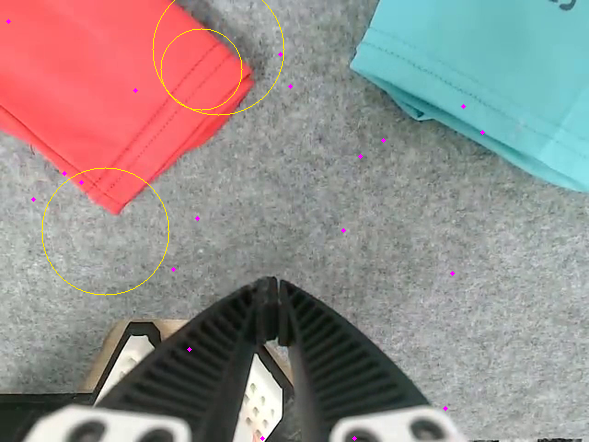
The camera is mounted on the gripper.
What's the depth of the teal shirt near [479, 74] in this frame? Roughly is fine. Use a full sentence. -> From the lens, the teal shirt near [479, 74] is about 0.18 m away.
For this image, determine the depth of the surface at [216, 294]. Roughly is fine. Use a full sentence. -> The camera depth at the surface at [216, 294] is 0.23 m.
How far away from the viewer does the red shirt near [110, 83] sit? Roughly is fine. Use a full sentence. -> Measured from the camera, the red shirt near [110, 83] is 0.18 m away.
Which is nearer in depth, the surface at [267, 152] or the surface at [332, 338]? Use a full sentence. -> Between the surface at [332, 338] and the surface at [267, 152], the nearer to the camera turns out to be the surface at [332, 338].
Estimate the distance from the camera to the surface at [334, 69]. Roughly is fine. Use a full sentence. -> The surface at [334, 69] appears at a camera distance of 0.20 m.
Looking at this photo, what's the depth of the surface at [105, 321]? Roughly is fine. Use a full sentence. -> The surface at [105, 321] has a depth from the camera of 0.24 m.
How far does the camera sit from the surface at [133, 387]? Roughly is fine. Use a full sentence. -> In this image, the depth of the surface at [133, 387] is roughly 0.08 m.
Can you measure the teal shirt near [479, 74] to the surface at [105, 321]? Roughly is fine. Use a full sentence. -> The vector from the teal shirt near [479, 74] to the surface at [105, 321] has a length of 0.23 m.
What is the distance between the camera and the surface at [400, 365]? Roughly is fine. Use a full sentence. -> The surface at [400, 365] lies at roughly 0.26 m from the camera.
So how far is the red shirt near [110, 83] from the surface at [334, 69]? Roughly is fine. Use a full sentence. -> Taking depth into account, the red shirt near [110, 83] and the surface at [334, 69] are 0.10 m apart.
